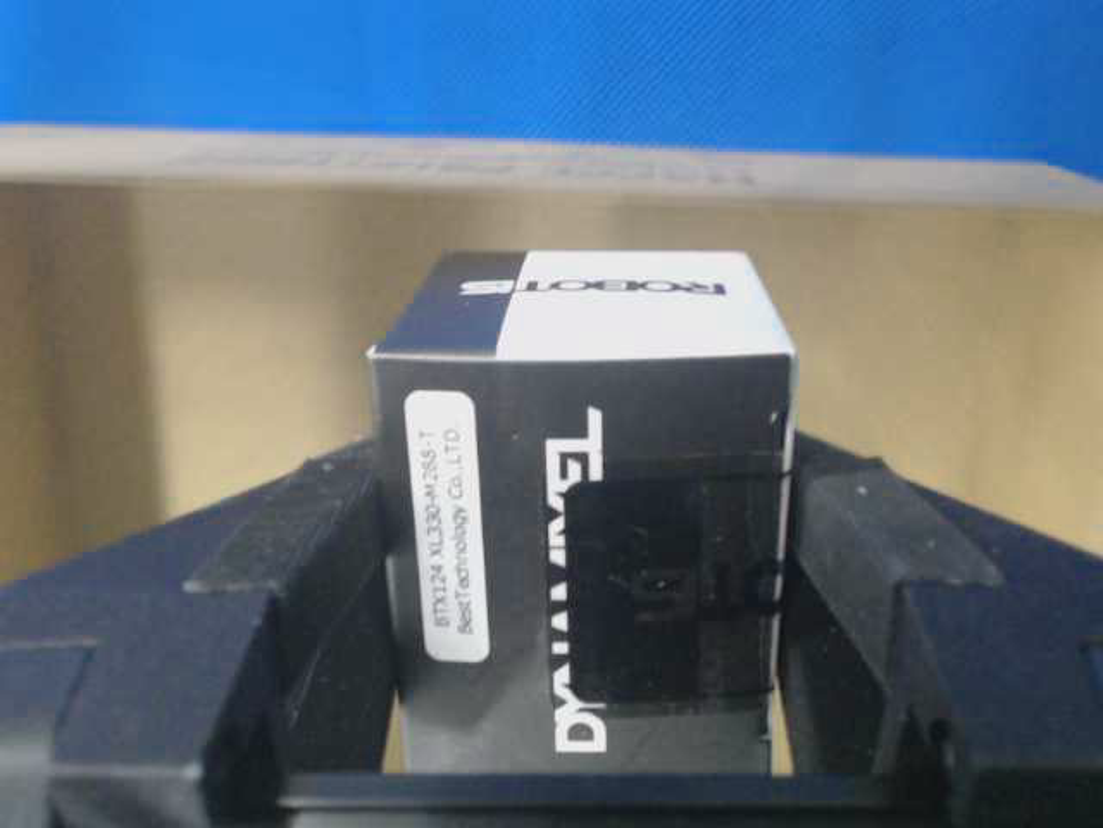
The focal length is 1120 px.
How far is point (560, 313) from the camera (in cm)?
13.0
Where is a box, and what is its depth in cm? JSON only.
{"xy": [583, 409], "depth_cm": 11.9}
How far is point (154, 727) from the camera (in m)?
0.08
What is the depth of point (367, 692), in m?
0.13
